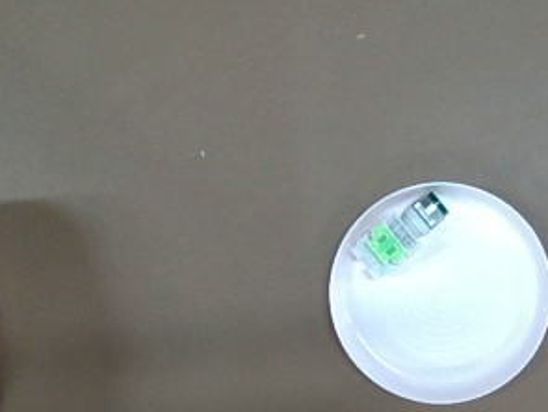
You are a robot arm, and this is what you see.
1. Please estimate how far the surface at [257, 21] lies from the pink plate at [457, 351].
Roughly 12.9 inches.
2. distance from camera to the pink plate at [457, 351]?
Roughly 23.1 inches.
3. Estimate the camera's range to the green component at [392, 244].
Roughly 22.7 inches.
4. Please estimate how far the green component at [392, 244] lies from the surface at [489, 340].
Roughly 4.7 inches.
5. Estimate the camera's range to the surface at [316, 141].
Roughly 24.6 inches.
6. Distance of the surface at [489, 340] from the lens?
Roughly 22.9 inches.
